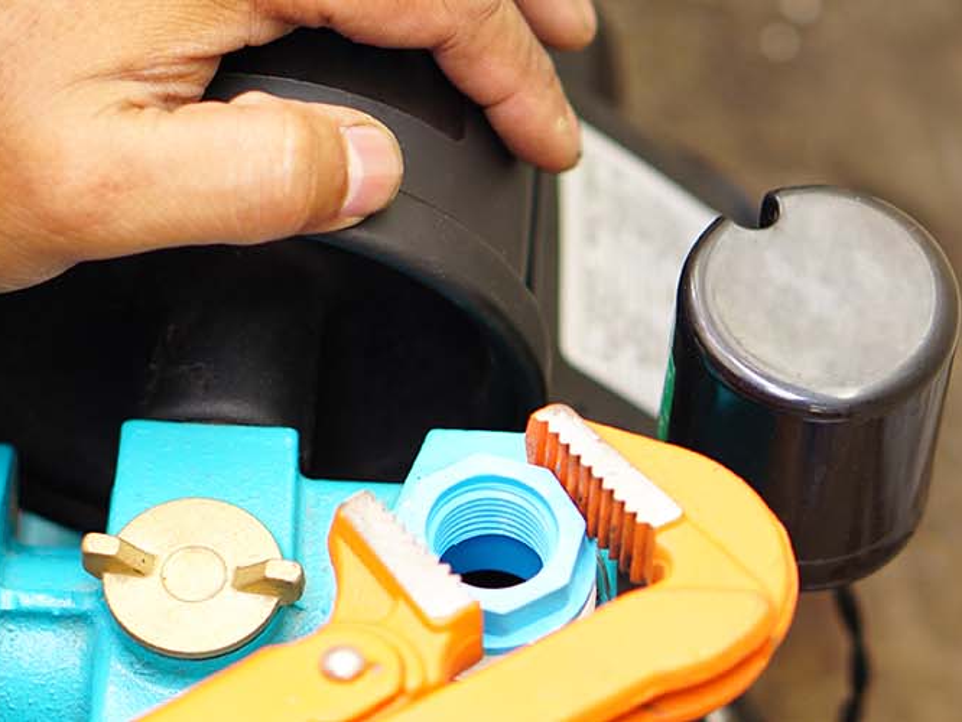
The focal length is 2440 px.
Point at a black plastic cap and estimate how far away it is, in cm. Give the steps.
Position in the image: (816, 371)
Opposite edges: (800, 188), (847, 584)
Span in the image = √((847 - 800)² + (584 - 188)²) = 399 px
Physical span ≈ 8.4 cm
Distance = focal length × physical span / span in the image = 2440 × 8.4 / 399 = 51.4 cm
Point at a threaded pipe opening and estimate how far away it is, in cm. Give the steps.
Position in the image: (493, 532)
Opposite edges: (431, 514), (552, 546)
Span in the image = √((552 - 431)² + (546 - 514)²) = 125 px
Physical span ≈ 2.5 cm
Distance = focal length × physical span / span in the image = 2440 × 2.5 / 125 = 48.8 cm
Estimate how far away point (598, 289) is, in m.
0.657
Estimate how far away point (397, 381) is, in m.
0.584
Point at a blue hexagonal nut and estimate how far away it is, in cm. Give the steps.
Position in the image: (507, 543)
Opposite edges: (438, 471), (574, 618)
Span in the image = √((574 - 438)² + (618 - 471)²) = 200 px
Physical span ≈ 3.9 cm
Distance = focal length × physical span / span in the image = 2440 × 3.9 / 200 = 47.6 cm
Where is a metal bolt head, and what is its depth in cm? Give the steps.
Position in the image: (192, 576)
Opposite edges: (83, 566), (304, 585)
Span in the image = √((304 - 83)² + (585 - 566)²) = 222 px
Physical span ≈ 4.3 cm
Distance = focal length × physical span / span in the image = 2440 × 4.3 / 222 = 47.3 cm
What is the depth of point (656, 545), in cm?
45.5
